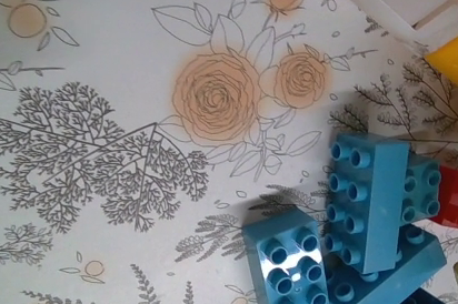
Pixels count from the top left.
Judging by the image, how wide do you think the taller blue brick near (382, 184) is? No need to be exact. 6 cm
